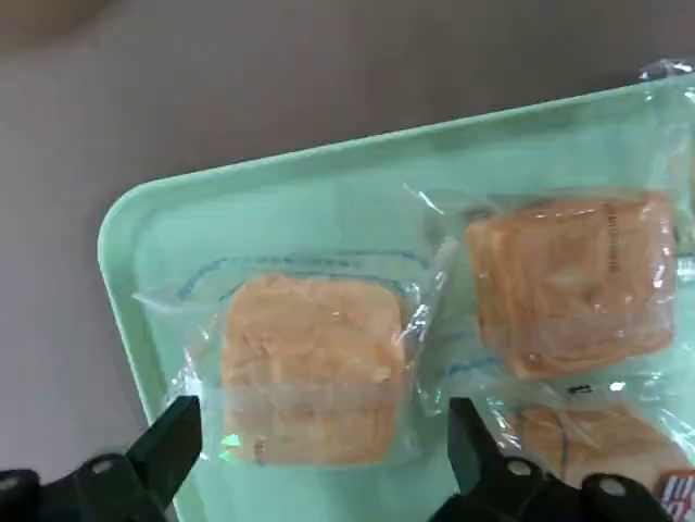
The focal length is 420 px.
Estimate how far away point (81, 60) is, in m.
0.192
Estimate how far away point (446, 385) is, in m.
0.221
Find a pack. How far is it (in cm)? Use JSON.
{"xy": [310, 370], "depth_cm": 17.2}
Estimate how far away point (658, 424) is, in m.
0.229
